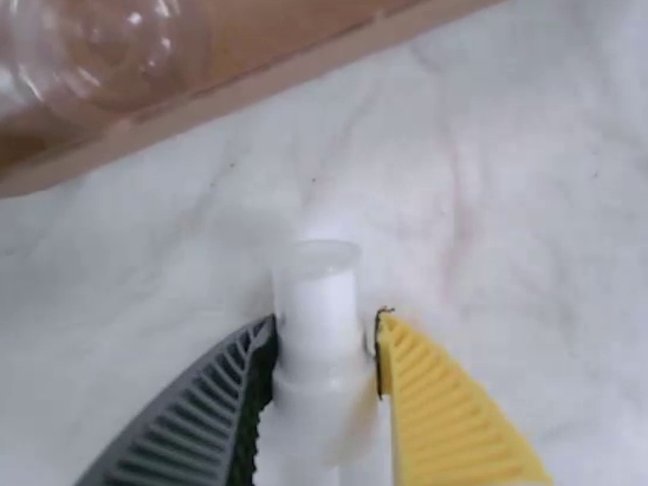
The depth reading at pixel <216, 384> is 4 in.
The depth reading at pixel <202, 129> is 5 in.
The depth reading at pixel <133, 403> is 6 in.
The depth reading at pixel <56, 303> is 5 in.
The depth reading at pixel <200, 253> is 6 in.
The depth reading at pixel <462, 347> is 6 in.
